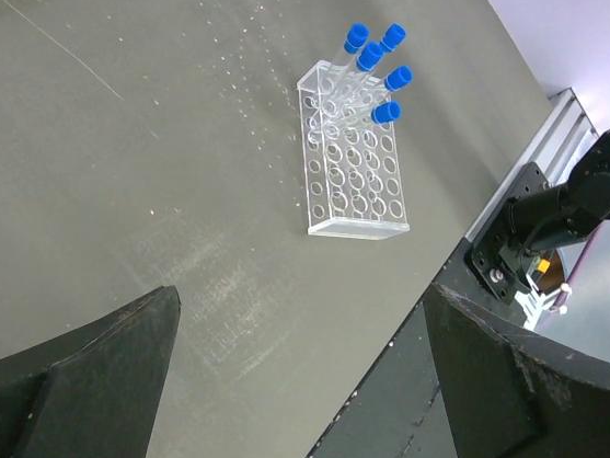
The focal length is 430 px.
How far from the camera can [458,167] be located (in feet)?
1.504

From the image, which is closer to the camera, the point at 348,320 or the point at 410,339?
the point at 348,320

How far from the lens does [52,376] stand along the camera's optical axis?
7.5 centimetres

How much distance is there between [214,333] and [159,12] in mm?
232

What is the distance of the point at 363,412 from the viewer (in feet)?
1.037

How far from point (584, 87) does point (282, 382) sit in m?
0.640

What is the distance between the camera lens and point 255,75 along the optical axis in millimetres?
343

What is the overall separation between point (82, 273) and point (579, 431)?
0.802 feet

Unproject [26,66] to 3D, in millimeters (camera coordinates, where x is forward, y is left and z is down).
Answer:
(253, 166, -97)

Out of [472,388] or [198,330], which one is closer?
[472,388]

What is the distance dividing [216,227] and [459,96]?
344 mm

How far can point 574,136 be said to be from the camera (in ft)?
2.055

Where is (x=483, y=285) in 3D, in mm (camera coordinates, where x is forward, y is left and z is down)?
(425, -177, 56)

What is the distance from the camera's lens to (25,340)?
218 millimetres

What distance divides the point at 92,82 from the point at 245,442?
0.249 meters

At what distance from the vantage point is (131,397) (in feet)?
0.354

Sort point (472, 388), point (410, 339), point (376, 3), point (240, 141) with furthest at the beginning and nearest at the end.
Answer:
point (376, 3) > point (410, 339) > point (240, 141) > point (472, 388)

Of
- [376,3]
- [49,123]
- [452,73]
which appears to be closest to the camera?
[49,123]

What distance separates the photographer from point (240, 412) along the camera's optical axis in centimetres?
26.9

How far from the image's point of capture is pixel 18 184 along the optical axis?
234 mm

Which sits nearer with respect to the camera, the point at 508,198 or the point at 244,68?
the point at 244,68

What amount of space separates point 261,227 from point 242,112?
0.090m

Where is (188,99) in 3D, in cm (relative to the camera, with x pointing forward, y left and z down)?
(30.6, 8.3, -9.2)
